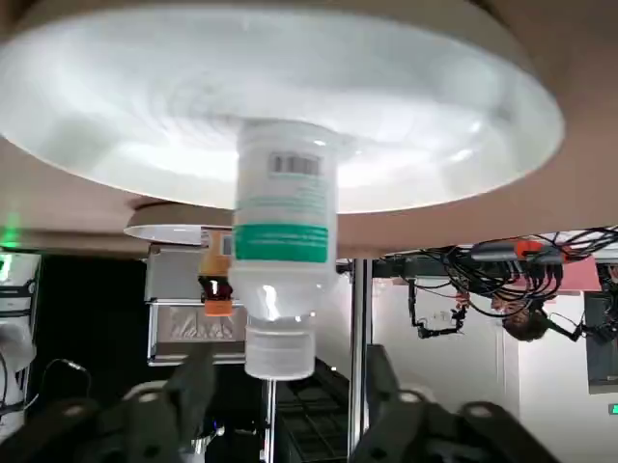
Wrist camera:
In the real world, how long is the white hydrogen peroxide bottle, in cm?

I'd say 10 centimetres.

check: width of the white hydrogen peroxide bottle < 5 centimetres?

Yes

camera to the white hydrogen peroxide bottle distance pls
[cm]

That's 14 centimetres.

How big is the green label along its longest side, in cm?

About 4 centimetres.

